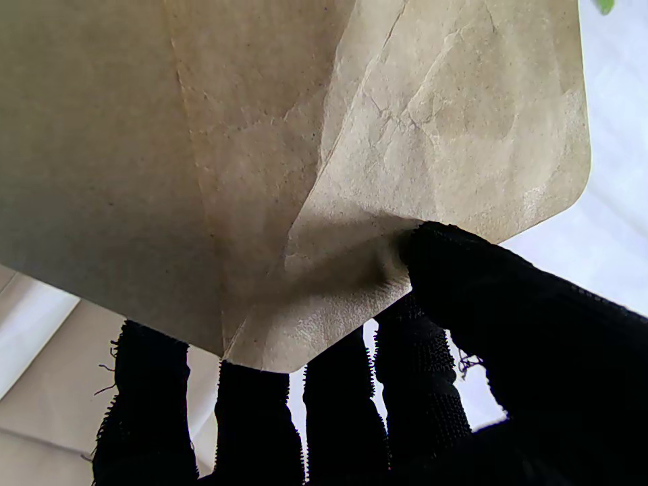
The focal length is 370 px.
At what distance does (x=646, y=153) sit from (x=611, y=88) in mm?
135

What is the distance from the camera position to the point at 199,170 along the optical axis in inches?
3.01

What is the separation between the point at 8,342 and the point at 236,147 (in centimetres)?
52.6

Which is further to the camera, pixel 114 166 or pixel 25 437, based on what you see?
pixel 25 437

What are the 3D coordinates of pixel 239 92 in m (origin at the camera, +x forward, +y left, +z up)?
(0.073, 0.016, 0.030)

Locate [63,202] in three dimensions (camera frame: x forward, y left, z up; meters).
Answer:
(0.072, 0.050, 0.008)

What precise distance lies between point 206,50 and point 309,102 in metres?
0.022

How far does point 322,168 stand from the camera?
0.254ft

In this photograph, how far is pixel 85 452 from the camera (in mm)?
443

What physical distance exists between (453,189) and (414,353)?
0.156 ft

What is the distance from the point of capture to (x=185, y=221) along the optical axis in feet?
0.255

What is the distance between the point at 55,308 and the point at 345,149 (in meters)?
0.509

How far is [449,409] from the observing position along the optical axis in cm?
9.6

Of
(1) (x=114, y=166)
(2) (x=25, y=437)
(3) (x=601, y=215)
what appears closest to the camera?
(1) (x=114, y=166)

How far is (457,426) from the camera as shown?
0.092 metres

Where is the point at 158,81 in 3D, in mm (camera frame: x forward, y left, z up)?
(71, 31, 31)

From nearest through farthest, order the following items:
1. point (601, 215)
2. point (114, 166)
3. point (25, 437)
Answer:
point (114, 166), point (25, 437), point (601, 215)

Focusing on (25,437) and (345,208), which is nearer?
(345,208)

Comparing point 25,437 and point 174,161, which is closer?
point 174,161

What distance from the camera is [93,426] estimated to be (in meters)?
0.447

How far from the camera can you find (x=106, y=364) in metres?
0.456

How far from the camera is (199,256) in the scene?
7.9 centimetres

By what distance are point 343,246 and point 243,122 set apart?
0.035 meters
